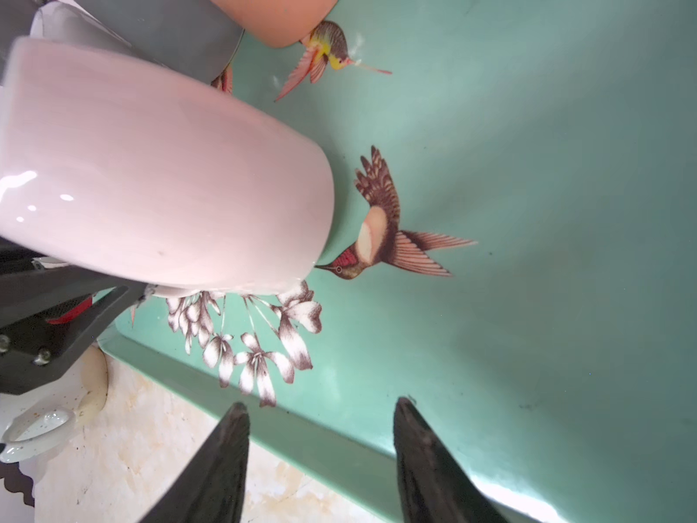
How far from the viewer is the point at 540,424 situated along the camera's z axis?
0.107m

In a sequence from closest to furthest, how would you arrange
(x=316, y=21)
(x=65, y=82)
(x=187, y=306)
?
(x=65, y=82), (x=316, y=21), (x=187, y=306)

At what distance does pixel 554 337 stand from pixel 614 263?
0.090 feet

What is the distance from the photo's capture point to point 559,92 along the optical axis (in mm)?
105

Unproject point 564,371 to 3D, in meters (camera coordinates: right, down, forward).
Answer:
(0.070, 0.033, 0.104)

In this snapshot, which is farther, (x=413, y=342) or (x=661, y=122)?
(x=413, y=342)

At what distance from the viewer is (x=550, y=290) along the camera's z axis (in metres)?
0.106

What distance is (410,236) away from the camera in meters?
0.132

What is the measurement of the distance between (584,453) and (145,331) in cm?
32.1

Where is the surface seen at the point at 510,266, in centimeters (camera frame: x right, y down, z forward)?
(5.8, 0.1, 11.2)

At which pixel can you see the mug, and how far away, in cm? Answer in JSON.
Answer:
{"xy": [157, 181], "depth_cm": 8.3}

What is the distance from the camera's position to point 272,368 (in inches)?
6.92

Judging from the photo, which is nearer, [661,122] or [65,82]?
[65,82]

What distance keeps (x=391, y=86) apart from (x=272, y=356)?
5.94 inches

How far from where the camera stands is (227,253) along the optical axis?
0.339ft

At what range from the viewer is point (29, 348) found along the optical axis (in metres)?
0.125

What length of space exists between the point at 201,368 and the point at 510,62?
249mm

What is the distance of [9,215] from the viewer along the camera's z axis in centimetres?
7.3
